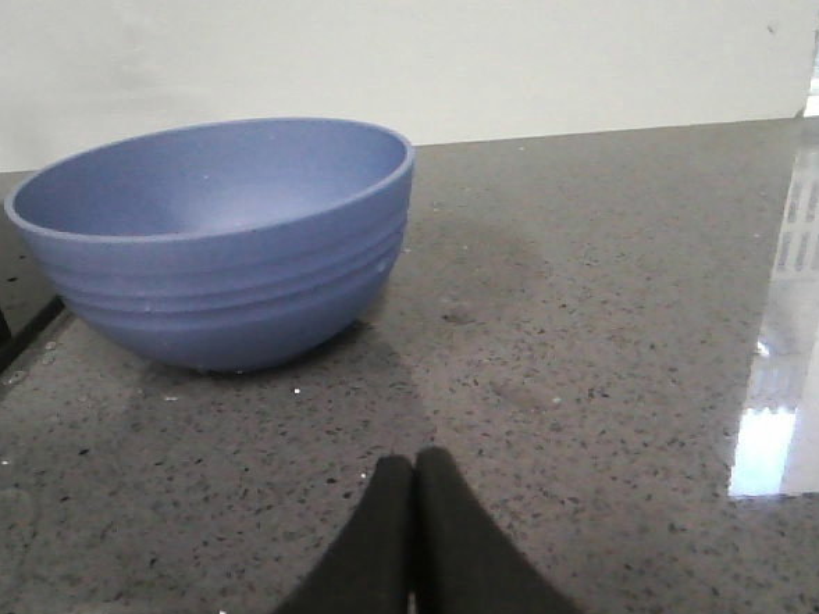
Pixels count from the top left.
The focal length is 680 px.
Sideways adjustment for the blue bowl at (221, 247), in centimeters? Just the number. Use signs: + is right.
-5.6

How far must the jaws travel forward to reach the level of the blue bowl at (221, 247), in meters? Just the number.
0.097

